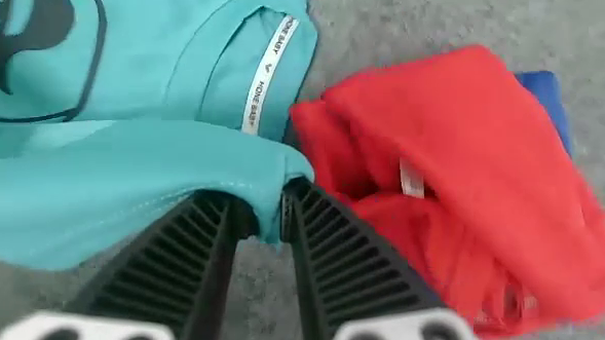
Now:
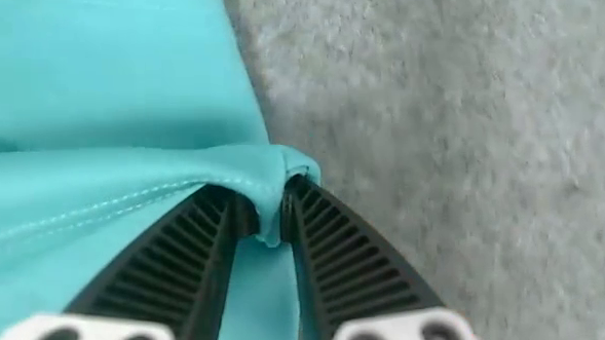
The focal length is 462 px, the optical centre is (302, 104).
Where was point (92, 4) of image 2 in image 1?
out of view
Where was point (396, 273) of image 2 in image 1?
on the gripper
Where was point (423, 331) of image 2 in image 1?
on the gripper
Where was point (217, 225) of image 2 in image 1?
on the gripper
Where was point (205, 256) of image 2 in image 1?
on the gripper
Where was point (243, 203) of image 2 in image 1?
on the gripper
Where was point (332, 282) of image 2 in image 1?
on the gripper
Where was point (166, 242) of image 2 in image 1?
on the gripper
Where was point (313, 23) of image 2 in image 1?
out of view
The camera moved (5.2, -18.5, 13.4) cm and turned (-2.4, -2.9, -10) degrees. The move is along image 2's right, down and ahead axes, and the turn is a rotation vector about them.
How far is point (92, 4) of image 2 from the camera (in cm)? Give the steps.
In image 1: out of view, so can't triangulate
Depth ≈ 14.9 cm
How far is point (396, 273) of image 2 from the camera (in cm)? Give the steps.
In image 1: it moves with the camera, so can't triangulate
Depth ≈ 9.0 cm
